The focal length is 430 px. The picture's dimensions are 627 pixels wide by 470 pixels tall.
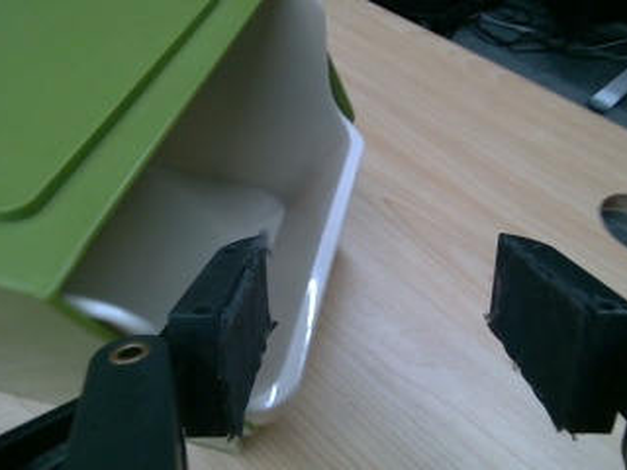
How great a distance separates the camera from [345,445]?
7.19 inches

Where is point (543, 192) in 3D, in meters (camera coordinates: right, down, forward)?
(0.148, -0.027, 0.262)

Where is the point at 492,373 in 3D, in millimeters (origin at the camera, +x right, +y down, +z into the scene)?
(87, 67, 201)

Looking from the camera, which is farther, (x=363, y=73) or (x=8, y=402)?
(x=363, y=73)

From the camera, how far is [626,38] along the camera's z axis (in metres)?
1.594

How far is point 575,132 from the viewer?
0.296 metres

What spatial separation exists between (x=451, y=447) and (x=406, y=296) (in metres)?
0.074

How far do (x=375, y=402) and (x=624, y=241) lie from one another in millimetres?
192

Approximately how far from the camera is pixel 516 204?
0.257 meters

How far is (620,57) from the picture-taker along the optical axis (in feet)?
5.084

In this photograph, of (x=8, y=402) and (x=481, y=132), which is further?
(x=481, y=132)

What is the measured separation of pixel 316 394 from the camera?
196 millimetres

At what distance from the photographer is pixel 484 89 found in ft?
1.070

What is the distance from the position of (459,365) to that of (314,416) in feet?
0.243

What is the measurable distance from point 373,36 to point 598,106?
1355 mm

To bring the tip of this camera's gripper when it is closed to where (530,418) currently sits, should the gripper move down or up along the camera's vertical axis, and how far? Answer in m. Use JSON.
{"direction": "down", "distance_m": 0.078}

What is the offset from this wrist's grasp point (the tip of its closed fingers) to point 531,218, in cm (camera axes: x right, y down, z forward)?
(11.6, -1.7, 13.8)

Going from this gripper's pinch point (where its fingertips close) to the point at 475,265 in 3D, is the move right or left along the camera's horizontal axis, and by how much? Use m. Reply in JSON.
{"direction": "right", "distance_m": 0.074}

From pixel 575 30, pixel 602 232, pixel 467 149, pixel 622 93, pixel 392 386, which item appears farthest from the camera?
pixel 575 30

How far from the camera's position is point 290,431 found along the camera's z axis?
0.187 meters

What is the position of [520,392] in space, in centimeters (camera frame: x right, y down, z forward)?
(9.9, 7.5, 19.6)

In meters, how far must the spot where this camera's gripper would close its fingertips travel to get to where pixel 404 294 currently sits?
0.119

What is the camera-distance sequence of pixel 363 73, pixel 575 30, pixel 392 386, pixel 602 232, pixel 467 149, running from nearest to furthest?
pixel 392 386 < pixel 602 232 < pixel 467 149 < pixel 363 73 < pixel 575 30

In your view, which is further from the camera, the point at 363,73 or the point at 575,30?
the point at 575,30

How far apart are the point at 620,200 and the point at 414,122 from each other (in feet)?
0.484

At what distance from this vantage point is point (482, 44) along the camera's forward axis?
1578 millimetres
